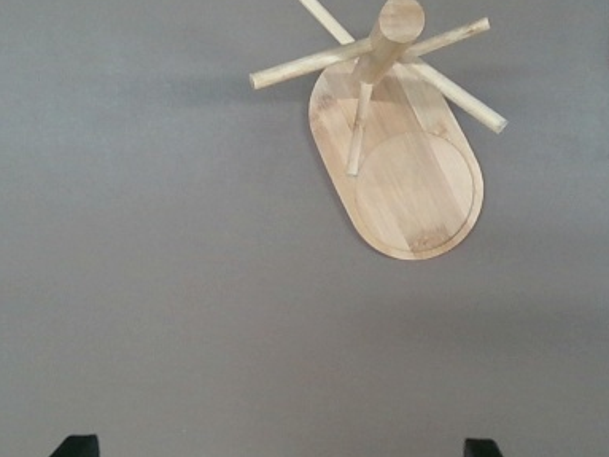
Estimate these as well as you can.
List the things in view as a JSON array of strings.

["wooden stand with pegs", "grey surface", "dark gripper tips"]

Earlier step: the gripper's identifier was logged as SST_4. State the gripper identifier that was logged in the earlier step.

SST_4

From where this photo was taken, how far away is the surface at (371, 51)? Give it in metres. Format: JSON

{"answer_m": 0.380}

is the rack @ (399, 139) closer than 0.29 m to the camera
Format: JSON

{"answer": false}

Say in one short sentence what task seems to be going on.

The gripper seems to be positioned near a wooden peg stand, perhaps to hang something on it or move it, but the exact task isn't clear.

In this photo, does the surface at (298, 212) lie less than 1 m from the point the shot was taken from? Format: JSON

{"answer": true}

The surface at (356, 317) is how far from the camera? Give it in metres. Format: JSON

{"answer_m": 0.638}

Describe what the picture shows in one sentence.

A light wooden stand with several pegs and an oval base sits on a plain grey surface, with two dark gripper tips at the bottom edge.

